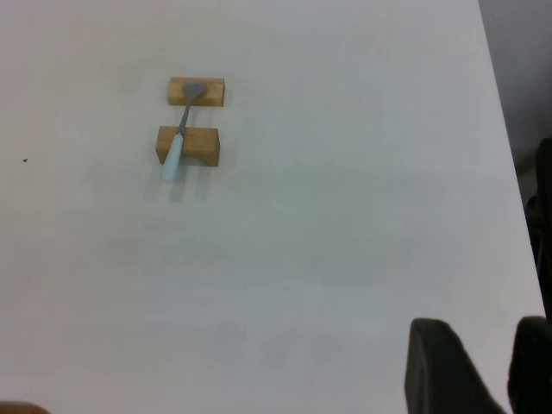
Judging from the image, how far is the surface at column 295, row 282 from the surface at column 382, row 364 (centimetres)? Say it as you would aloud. Eleven centimetres
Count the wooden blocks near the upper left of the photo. Two wooden blocks
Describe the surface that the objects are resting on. They are on a smooth, pale, whitish tabletop that is mostly empty.
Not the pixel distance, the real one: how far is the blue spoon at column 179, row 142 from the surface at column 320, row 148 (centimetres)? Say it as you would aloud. Fifteen centimetres
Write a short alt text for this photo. A small utensil with a light blue handle and a grey head lies across wooden blocks, with dark gripper fingers at the lower right.
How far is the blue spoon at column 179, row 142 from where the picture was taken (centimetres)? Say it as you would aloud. Fifty-two centimetres
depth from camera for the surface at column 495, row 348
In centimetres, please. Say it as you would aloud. Forty-seven centimetres
